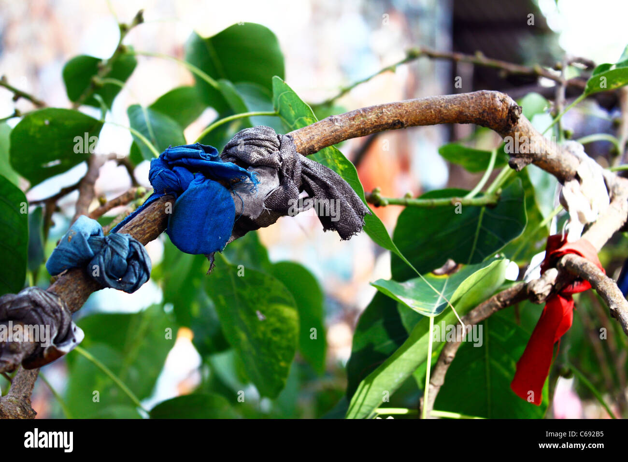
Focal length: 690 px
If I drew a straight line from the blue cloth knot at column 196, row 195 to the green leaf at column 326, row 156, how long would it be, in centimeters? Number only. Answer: 10.7
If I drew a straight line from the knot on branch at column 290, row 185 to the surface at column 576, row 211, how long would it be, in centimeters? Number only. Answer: 22.0
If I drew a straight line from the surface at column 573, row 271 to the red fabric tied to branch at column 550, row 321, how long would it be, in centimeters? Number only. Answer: 3.7
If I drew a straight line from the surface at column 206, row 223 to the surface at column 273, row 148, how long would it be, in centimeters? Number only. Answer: 5.4
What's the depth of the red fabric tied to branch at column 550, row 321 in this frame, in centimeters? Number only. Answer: 44.4
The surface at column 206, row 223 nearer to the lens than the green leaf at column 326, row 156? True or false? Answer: true
